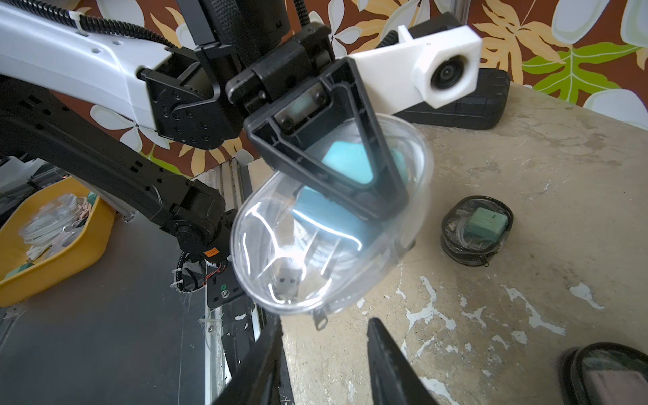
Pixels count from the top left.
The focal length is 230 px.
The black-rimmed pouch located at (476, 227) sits 33.6 centimetres from the camera.
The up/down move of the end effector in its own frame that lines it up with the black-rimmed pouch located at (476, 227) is 9.4 centimetres down.
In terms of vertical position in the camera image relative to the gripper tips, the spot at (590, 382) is further down.
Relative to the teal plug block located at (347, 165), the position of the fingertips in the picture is lower.
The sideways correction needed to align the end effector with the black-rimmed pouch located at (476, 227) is 22.6 centimetres to the right.
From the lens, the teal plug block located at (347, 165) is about 9.9 centimetres away.
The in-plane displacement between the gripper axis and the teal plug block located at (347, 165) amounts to 1.0 centimetres to the right and 5.7 centimetres up.
